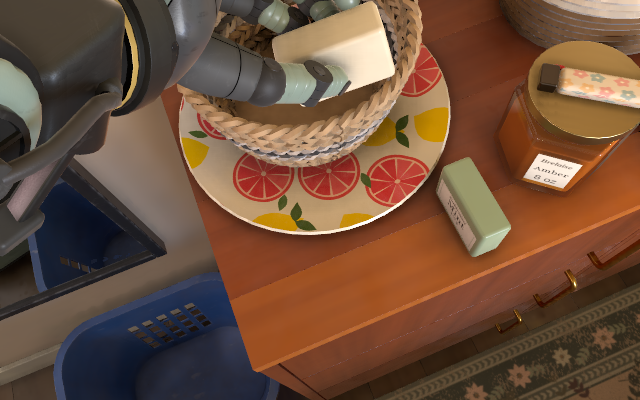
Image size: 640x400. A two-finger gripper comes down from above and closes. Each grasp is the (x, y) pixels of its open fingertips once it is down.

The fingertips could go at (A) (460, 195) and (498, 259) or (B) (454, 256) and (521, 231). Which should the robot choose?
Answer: B

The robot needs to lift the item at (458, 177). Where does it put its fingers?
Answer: [[444, 233], [496, 189]]

